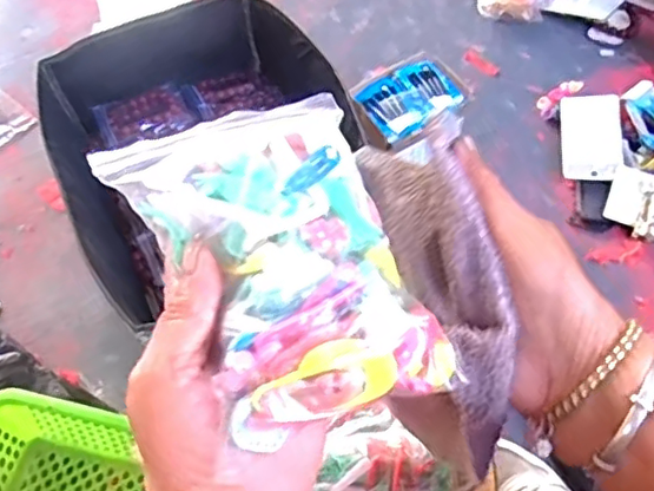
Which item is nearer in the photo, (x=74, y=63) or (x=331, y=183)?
(x=331, y=183)

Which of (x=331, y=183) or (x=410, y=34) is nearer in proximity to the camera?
(x=331, y=183)

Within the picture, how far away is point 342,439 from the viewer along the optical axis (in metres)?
0.506

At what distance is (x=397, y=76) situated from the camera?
0.926 m

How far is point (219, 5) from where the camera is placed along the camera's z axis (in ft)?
3.125

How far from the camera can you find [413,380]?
0.281m

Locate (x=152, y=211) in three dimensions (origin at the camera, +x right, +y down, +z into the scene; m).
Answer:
(-0.073, -0.014, 0.296)

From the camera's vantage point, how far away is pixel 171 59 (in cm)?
97.2

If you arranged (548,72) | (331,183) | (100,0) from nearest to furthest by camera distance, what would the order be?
(331,183) < (548,72) < (100,0)

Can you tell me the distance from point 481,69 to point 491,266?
85.5 cm

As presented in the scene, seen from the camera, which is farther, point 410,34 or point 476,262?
point 410,34

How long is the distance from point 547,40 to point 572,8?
8.5 cm

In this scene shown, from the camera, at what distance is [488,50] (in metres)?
1.124

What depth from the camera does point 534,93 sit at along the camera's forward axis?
1.072m

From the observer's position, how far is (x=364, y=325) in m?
0.268

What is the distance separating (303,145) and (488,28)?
0.941 meters

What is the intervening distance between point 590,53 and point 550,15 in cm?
9.1

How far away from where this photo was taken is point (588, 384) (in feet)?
0.936

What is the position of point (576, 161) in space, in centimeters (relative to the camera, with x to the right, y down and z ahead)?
(35.1, -11.8, 97.6)

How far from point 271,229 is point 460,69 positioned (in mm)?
898

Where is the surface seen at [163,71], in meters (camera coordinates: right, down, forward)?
(-0.227, -0.241, 0.978)

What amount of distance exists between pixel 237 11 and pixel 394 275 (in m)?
0.768

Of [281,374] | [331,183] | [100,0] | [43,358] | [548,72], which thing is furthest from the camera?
[100,0]
